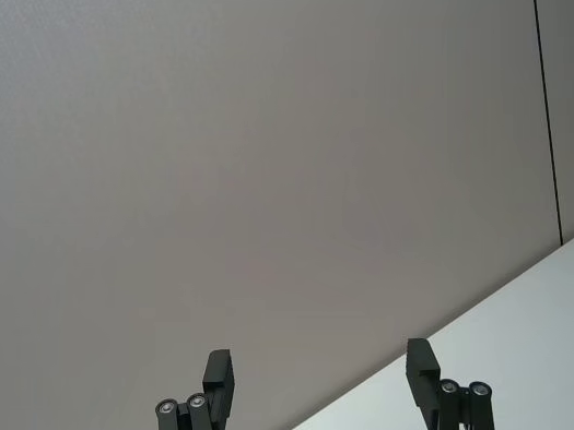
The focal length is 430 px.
Q: What distance separates the spot at (219,375) from the camera?
A: 15.1 cm
Q: What distance separates the spot at (499,384) from the camera?
A: 36.2 cm
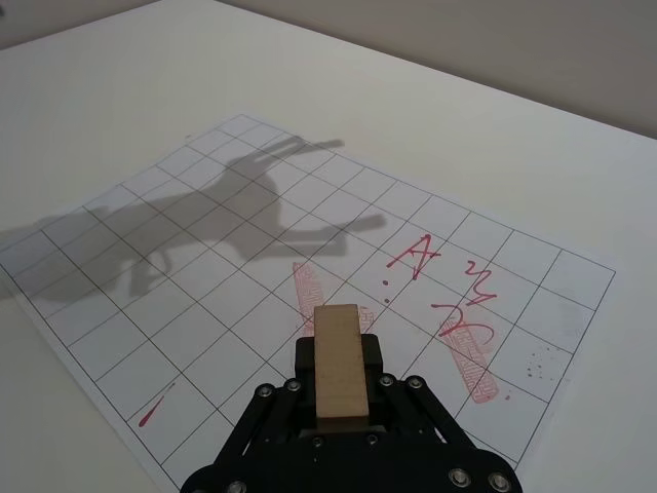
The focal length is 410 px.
Q: What distance separates the spot at (572,291) from the camera?
A: 19.6 cm
Q: What distance separates the spot at (411,453) from the camera?
A: 10.4 cm
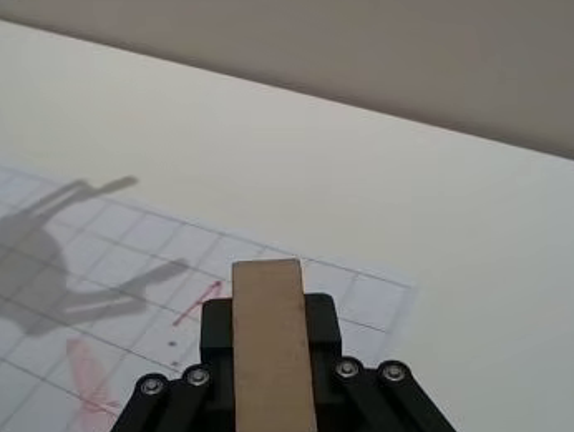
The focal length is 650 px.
Q: What distance separates the spot at (297,73) from the camera?
A: 46.6 cm
Q: What distance separates the spot at (186,291) from the camera?
A: 33.9 cm
